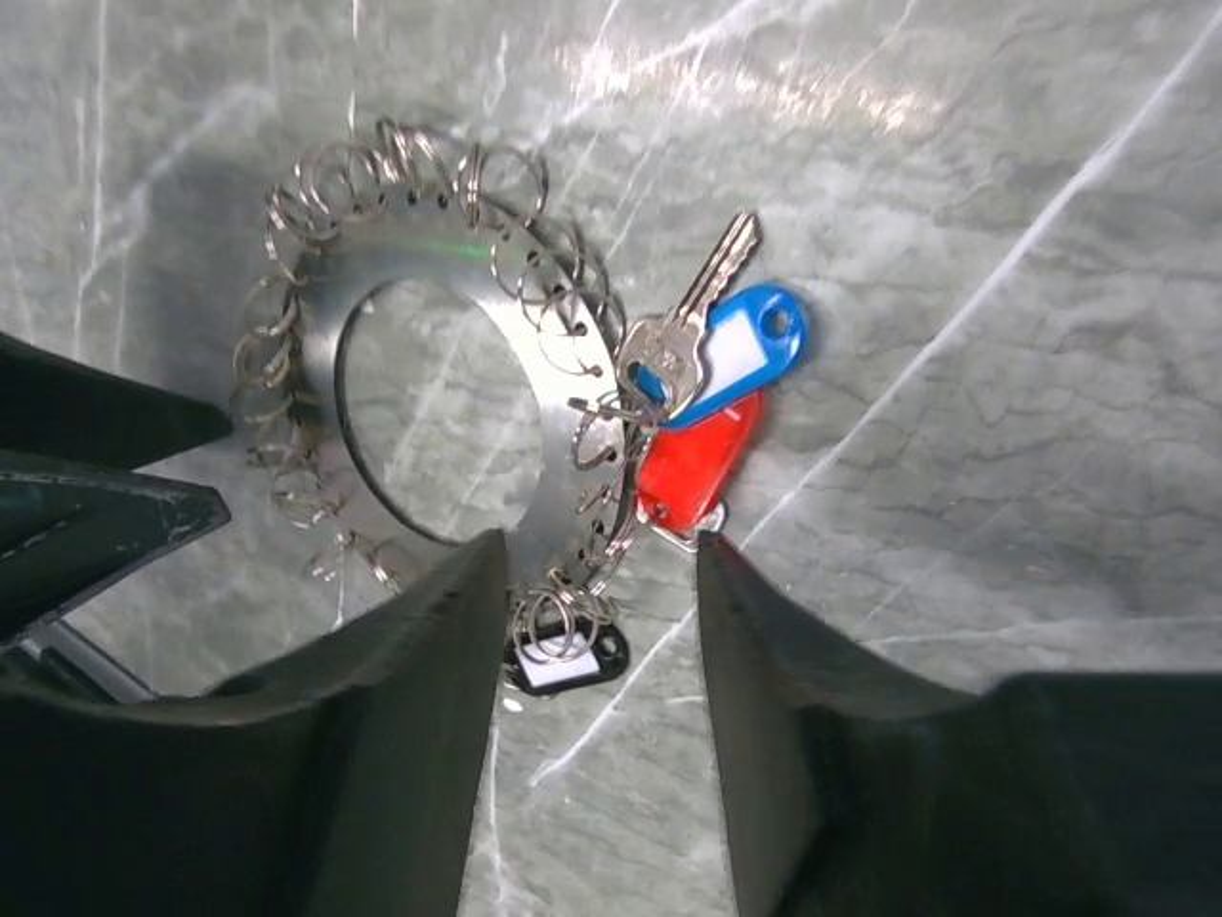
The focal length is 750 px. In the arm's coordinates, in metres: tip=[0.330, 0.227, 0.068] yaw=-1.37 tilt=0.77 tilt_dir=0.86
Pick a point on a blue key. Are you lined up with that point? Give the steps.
Blue key: pixel (753, 344)
Where the gripper would land if lowered straight down: (704, 480)
Gap right in the picture ≈ 0.010 m
Gap up in the picture ≈ 0.035 m
Picture right, in the arm's axes = (cos(yaw), sin(yaw)) = (cos(-1.37), sin(-1.37)) = (0.199, -0.980)
Picture up, in the arm's axes = (-sin(yaw), cos(yaw)) = (0.980, 0.199)
Move = gap right · picture right + gap up · picture up = 0.010 · (0.199, -0.980) + 0.035 · (0.980, 0.199) = (0.036, -0.003) m
Target = tip + move = (0.330, 0.227) + (0.036, -0.003) = (0.366, 0.224) m
Distance to move = √(0.036² + (-0.003)²) = 0.036 m
Lined up (within 0.02 m)? 0.036 ≥ 0.02, so no
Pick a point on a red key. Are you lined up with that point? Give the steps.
Red key: pixel (690, 463)
Where the gripper would land if lowered straight down: (704, 480)
Gap right in the picture ≈ -0.004 m
Gap up in the picture ≈ 0.004 m
Picture right, in the arm's axes = (cos(yaw), sin(yaw)) = (cos(-1.37), sin(-1.37)) = (0.199, -0.980)
Picture up, in the arm's axes = (-sin(yaw), cos(yaw)) = (0.980, 0.199)
Move = gap right · picture right + gap up · picture up = -0.004 · (0.199, -0.980) + 0.004 · (0.980, 0.199) = (0.003, 0.005) m
Target = tip + move = (0.330, 0.227) + (0.003, 0.005) = (0.333, 0.232) m
Distance to move = √(0.003² + 0.005²) = 0.006 m
Lined up (within 0.02 m)? 0.006 < 0.02, so yes
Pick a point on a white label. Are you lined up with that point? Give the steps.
White label: pixel (541, 673)
Where the gripper would land if lowered straight down: (704, 480)
Gap right in the picture ≈ -0.058 m
Gap up in the picture ≈ -0.079 m
Picture right, in the arm's axes = (cos(yaw), sin(yaw)) = (cos(-1.37), sin(-1.37)) = (0.199, -0.980)
Picture up, in the arm's axes = (-sin(yaw), cos(yaw)) = (0.980, 0.199)
Move = gap right · picture right + gap up · picture up = -0.058 · (0.199, -0.980) + (-0.079) · (0.980, 0.199) = (-0.089, 0.041) m
Target = tip + move = (0.330, 0.227) + (-0.089, 0.041) = (0.241, 0.268) m
Distance to move = √((-0.089)² + 0.041²) = 0.098 m
Lined up (within 0.02 m)? 0.098 ≥ 0.02, so no
